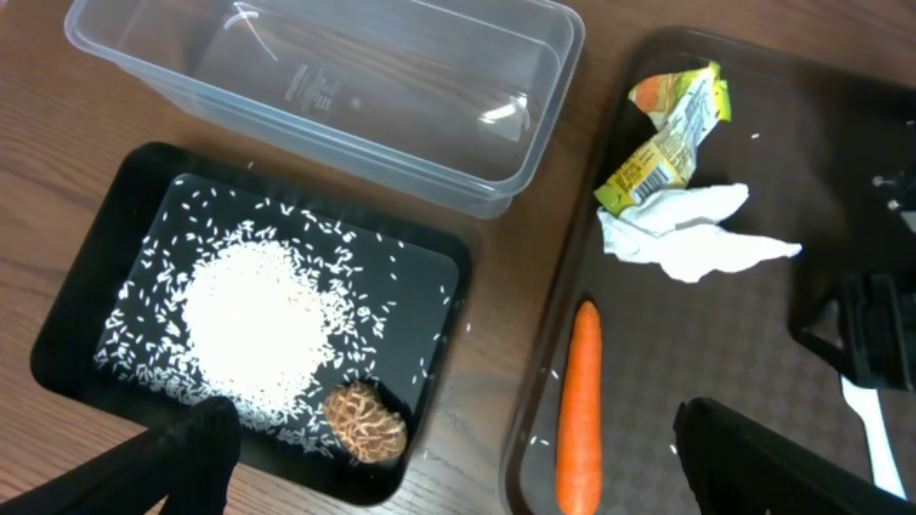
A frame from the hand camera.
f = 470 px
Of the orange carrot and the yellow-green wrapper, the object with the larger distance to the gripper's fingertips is the yellow-green wrapper.
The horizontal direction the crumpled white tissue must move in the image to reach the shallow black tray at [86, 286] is left.
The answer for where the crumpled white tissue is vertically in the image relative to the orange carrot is up.
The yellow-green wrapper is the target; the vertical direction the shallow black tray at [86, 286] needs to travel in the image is up.
